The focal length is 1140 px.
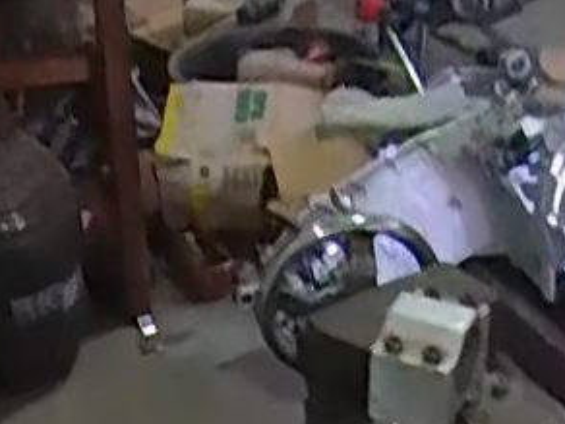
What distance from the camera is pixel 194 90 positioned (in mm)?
2227

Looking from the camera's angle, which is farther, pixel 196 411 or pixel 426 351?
pixel 196 411

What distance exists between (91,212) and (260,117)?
377mm

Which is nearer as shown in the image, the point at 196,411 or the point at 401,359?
the point at 401,359

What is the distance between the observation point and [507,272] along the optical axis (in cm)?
191.8

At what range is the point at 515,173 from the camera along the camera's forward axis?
1.720 m

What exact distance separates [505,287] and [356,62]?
890mm

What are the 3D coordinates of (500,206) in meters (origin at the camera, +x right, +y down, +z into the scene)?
(0.359, -0.009, 1.939)

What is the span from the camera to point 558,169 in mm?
1704

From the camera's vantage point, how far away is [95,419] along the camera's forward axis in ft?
6.101

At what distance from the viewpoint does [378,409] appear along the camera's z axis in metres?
0.598

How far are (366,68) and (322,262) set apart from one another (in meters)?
1.835

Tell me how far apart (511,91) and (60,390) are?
0.899 meters

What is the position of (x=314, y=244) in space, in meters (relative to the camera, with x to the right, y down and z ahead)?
(0.023, 0.024, 0.832)

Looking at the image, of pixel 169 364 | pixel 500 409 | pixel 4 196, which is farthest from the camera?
pixel 169 364

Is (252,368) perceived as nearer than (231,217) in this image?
Yes

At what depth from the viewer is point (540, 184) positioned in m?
1.718

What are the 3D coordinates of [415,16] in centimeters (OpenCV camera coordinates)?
(31.5, -46.8, 278.0)

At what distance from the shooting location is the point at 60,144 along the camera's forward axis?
1997 millimetres

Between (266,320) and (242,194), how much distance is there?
1361 mm

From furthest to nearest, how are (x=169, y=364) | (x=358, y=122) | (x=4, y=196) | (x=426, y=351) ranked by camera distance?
(x=358, y=122)
(x=169, y=364)
(x=4, y=196)
(x=426, y=351)

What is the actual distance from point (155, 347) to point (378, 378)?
1.384 meters

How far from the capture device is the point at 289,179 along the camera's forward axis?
2.231 metres
